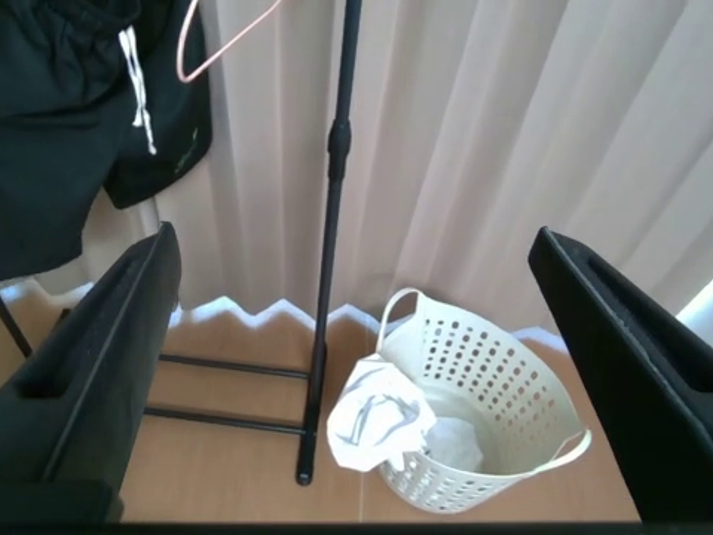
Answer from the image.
Point (217, 321) vs point (79, 137): how much deeper into the scene is the first? A rough figure will do. Reply in plain English.
Answer: Depth difference is 0.80 m.
I want the one farther from the camera, point (55, 141) or point (501, 486). Reply in plain English.
Answer: Point (501, 486) is more distant.
Estimate the true distance between point (79, 137) and point (193, 214). A rough figure will do. Reply in plain English.
Answer: The distance is about 0.57 m.
Between point (6, 130) and point (597, 511), how far is it? A rough figure will do. Reply in plain English.
Answer: Best guess: 1.44 m.
point (193, 214) vs point (6, 130), which is further away
Reply in plain English.
Answer: Point (193, 214) is further away.
